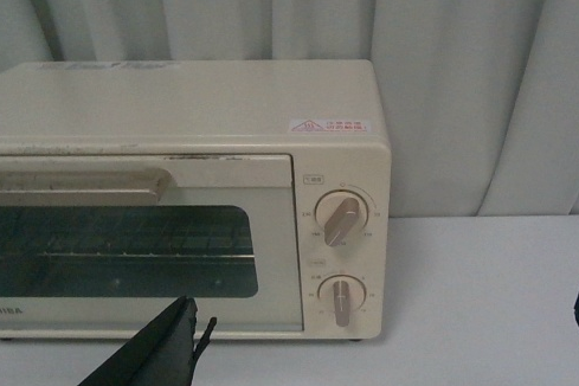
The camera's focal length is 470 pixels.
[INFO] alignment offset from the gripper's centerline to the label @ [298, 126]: 30 mm to the left, then 51 mm down
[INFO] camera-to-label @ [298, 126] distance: 320 mm
